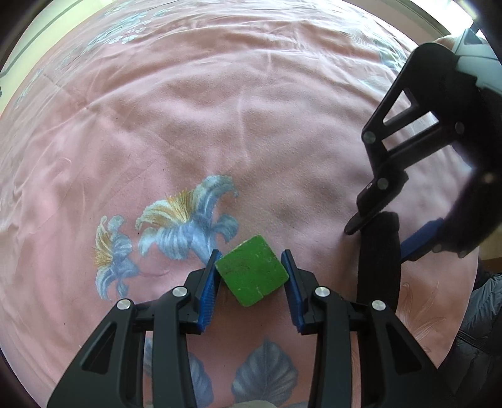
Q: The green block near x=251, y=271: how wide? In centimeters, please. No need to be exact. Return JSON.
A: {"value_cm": 3}
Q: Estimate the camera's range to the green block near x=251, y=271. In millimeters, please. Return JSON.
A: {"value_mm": 93}
